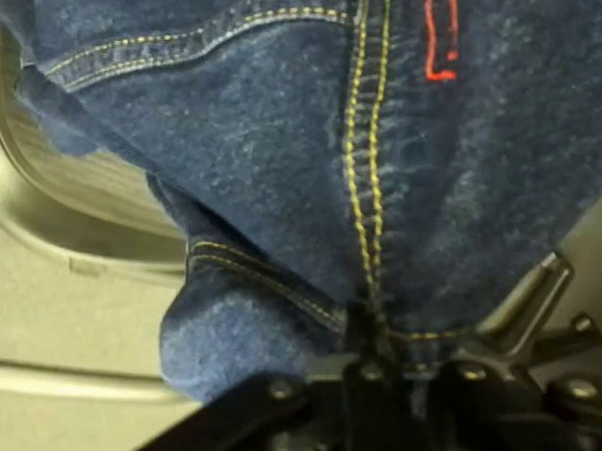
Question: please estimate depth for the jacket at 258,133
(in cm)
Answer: 16 centimeters

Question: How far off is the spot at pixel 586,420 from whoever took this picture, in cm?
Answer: 11 centimeters

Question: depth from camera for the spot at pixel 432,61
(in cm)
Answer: 15 centimeters

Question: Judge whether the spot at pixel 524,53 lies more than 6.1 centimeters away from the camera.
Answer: yes

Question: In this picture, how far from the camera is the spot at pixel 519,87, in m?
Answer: 0.15 meters

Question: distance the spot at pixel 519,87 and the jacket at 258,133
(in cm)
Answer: 6 centimeters

